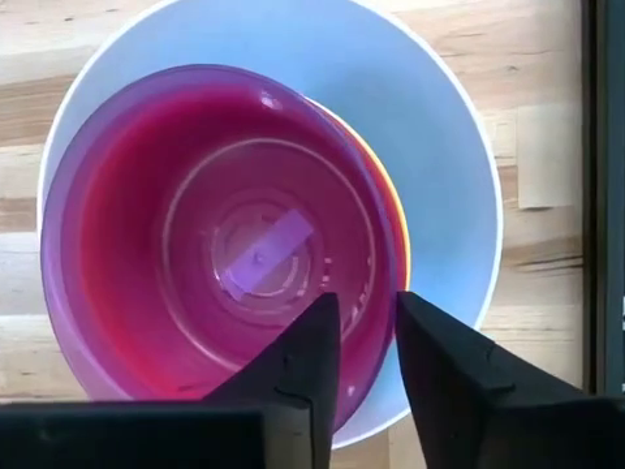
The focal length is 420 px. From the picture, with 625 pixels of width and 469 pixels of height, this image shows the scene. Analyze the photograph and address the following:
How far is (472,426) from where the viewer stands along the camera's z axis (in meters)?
0.061

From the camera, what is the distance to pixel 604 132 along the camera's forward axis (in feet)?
0.539

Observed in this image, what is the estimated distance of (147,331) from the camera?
144mm

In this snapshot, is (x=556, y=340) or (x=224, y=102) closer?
(x=224, y=102)

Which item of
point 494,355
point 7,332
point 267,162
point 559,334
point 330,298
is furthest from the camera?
point 7,332

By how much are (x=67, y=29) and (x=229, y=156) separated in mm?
140

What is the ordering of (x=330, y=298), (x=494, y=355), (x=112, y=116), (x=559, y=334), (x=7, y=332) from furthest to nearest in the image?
(x=7, y=332) > (x=559, y=334) > (x=112, y=116) > (x=330, y=298) > (x=494, y=355)

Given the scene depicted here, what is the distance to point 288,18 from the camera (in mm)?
138

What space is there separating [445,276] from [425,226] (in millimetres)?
19

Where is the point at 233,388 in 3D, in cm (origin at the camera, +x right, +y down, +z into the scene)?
(-1.1, 2.2, 6.1)

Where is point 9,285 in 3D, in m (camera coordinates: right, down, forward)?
(-0.163, 0.028, 0.235)

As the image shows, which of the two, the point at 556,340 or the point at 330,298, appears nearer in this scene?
the point at 330,298

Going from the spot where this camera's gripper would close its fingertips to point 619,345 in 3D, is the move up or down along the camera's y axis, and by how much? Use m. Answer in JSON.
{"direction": "down", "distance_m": 0.026}

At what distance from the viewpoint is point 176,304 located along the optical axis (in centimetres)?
15.4

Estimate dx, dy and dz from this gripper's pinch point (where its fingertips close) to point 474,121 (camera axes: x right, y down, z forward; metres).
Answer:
(0.035, -0.055, 0.022)

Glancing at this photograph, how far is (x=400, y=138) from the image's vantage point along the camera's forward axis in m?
0.141

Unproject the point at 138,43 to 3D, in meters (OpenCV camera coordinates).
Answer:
(-0.058, -0.064, 0.145)

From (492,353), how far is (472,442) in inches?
0.59

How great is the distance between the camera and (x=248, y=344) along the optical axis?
15.3 cm

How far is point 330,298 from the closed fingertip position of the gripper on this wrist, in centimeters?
1.4

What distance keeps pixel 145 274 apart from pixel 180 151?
44 mm

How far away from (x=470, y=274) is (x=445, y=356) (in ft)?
0.243

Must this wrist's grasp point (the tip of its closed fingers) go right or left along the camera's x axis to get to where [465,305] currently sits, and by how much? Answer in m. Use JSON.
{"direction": "right", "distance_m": 0.035}

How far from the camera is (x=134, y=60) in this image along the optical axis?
0.476 feet

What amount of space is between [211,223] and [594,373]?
179 mm

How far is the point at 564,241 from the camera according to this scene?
0.184 meters

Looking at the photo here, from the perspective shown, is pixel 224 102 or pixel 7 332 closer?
pixel 224 102
